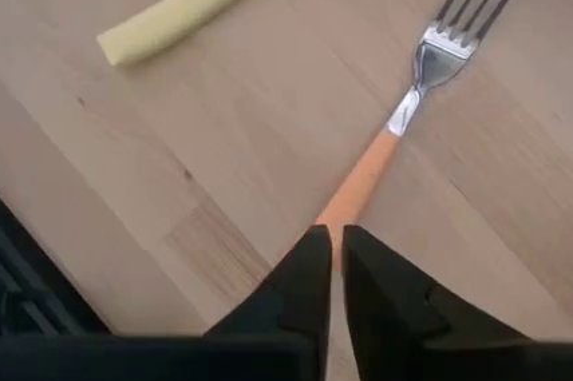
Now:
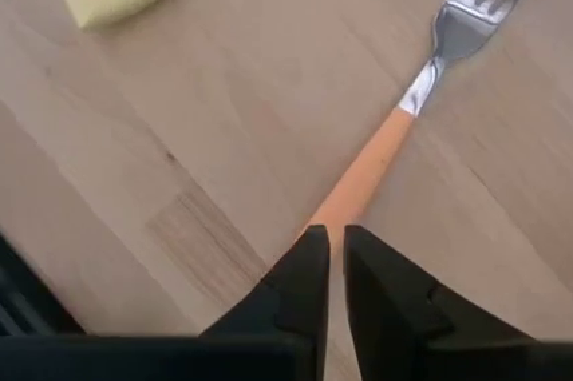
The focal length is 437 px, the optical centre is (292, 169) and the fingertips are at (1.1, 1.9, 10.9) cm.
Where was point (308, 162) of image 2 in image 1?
[307, 178]
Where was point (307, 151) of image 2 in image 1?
[306, 168]
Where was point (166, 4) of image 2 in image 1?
[184, 45]
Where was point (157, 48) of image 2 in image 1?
[177, 81]
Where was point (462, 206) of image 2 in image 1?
[445, 213]
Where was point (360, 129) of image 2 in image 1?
[352, 148]
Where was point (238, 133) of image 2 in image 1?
[247, 153]
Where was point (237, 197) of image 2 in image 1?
[247, 210]
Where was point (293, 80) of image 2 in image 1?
[294, 106]
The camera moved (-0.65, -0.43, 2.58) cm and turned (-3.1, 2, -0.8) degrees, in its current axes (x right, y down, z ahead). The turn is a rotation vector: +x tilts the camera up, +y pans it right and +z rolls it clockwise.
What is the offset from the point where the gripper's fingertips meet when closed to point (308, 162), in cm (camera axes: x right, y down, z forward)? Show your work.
Match in image 1: (307, 178)
Lens distortion: small
With the camera's turn undone = (307, 178) rotated by (3.1, -2, 0.8) degrees = (292, 154)
Shift in x = 292 - 308 = -16 px
Pixels from centre = 292 - 292 = 0 px
Depth = (focal length * move right - pixels from centre * move ahead) / shift = (437 * (-0.65) - 0 * 2.58) / (-16) = (-284.05 - 0) / (-16) = -284.05 / (-16) = 17.8 cm
Right of the camera = (x - centre x) * depth / focal length = (308 - 292) * 17.8 / 437 = 0.7 cm
Down from the camera = (y - centre y) * depth / focal length = (162 - 169) * 17.8 / 437 = -0.3 cm
Offset = (right, down, depth) - fingertips = (0.7, -0.3, 17.8) - (1.1, 1.9, 10.9) = (-0.4, -2.2, 6.9) cm
Would closing now pinch that exact spot? no
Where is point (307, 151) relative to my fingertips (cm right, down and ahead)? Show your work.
Match in image 1: (306, 168)
Lens distortion: small
With the camera's turn undone = (306, 168) rotated by (3.1, -2, 0.8) degrees = (291, 144)
Shift in x = 291 - 307 = -16 px
Pixels from centre = 291 - 292 = -1 px
Depth = (focal length * move right - pixels from centre * move ahead) / shift = (437 * (-0.65) - (-1) * 2.58) / (-16) = (-284.05 - (-2.58)) / (-16) = -281.47 / (-16) = 17.6 cm
Right of the camera = (x - centre x) * depth / focal length = (307 - 292) * 17.6 / 437 = 0.6 cm
Down from the camera = (y - centre y) * depth / focal length = (151 - 169) * 17.6 / 437 = -0.7 cm
Offset = (right, down, depth) - fingertips = (0.6, -0.7, 17.6) - (1.1, 1.9, 10.9) = (-0.5, -2.6, 6.7) cm
Would closing now pinch that exact spot? no
